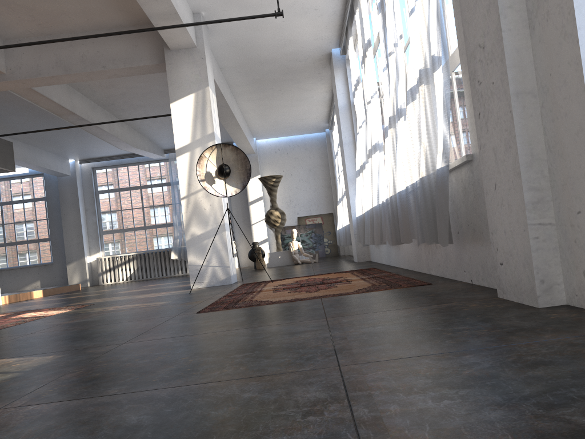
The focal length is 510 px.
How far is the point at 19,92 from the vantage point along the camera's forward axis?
27.4 ft

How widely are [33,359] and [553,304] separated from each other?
2.52 metres

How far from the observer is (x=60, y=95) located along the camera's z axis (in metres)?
9.17

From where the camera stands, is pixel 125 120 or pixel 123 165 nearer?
pixel 125 120

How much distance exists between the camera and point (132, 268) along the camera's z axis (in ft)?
51.6

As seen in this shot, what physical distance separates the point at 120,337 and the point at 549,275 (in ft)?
7.70

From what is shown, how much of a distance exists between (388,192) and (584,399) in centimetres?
427

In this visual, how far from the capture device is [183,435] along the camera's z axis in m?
1.16

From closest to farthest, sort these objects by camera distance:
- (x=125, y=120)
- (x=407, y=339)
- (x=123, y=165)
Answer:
(x=407, y=339)
(x=125, y=120)
(x=123, y=165)

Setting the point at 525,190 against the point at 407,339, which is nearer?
the point at 407,339

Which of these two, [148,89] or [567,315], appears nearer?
[567,315]

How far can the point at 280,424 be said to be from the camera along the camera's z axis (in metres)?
1.16

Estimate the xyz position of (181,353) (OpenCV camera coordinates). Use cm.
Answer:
(-58, 54, 222)

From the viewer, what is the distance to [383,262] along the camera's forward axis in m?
7.68

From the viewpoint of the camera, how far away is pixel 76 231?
51.7ft

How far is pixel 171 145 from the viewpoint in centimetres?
1543

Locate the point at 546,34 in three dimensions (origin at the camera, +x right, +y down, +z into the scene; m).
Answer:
(0.99, -0.84, 2.16)

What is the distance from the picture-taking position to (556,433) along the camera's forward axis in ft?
3.06

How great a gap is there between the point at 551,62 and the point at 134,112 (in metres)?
11.0

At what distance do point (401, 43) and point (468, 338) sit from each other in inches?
143

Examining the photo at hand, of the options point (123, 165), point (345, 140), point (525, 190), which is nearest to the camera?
point (525, 190)

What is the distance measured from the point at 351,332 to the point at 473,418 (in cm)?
117

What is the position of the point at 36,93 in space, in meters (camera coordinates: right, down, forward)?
(-4.65, -2.29, 8.46)
